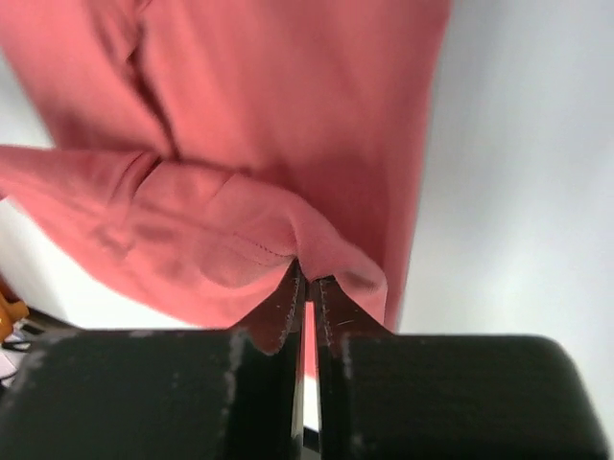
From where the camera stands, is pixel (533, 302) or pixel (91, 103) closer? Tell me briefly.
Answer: Pixel (533, 302) is nearer the lens.
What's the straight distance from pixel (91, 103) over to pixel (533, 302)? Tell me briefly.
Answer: Straight line: 0.267 m.
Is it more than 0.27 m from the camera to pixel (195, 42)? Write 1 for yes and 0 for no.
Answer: 0
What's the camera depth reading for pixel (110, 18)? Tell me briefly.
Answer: Around 0.195 m.
